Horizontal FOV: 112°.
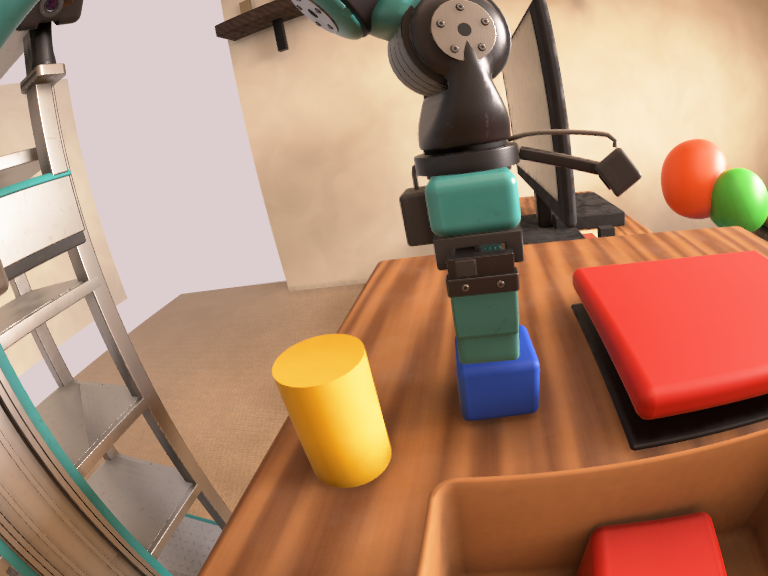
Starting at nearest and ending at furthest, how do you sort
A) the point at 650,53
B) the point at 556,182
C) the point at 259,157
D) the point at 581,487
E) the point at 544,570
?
the point at 581,487 < the point at 544,570 < the point at 556,182 < the point at 650,53 < the point at 259,157

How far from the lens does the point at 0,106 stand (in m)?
2.19

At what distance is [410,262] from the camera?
645 mm

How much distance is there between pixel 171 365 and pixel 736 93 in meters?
4.22

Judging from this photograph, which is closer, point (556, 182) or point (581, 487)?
point (581, 487)

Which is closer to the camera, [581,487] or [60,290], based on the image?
[581,487]

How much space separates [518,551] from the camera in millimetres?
150

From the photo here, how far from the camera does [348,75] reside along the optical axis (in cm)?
227.3

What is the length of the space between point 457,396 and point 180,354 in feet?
8.12

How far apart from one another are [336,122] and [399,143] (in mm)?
441

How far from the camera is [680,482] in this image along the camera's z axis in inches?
4.59

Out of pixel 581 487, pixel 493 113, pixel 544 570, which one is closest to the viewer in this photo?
pixel 581 487

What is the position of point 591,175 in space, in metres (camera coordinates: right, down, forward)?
(1.333, -0.722, 2.223)

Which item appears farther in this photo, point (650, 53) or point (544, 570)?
point (650, 53)

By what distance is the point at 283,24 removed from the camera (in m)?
2.12

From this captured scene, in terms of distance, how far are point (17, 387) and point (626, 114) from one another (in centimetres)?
292.0

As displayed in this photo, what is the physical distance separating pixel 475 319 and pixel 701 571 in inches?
7.10

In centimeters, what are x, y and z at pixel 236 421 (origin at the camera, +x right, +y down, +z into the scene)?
(-65.5, 59.3, 160.1)

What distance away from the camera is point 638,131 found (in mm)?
2028

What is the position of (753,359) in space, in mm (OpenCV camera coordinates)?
(257, 50, 185)

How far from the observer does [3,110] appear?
2233 mm

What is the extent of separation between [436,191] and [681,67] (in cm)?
281.9

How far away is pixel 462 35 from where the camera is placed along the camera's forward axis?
0.18 meters
